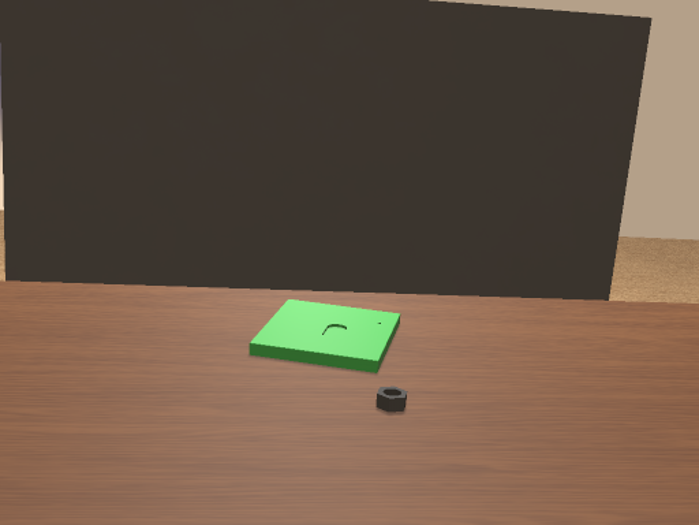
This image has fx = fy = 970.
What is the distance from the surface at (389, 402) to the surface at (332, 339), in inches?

6 in.

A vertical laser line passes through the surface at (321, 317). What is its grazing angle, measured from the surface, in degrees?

90°.

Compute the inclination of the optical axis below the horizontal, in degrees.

15°.

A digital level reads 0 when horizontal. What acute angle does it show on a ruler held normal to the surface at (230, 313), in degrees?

90°.

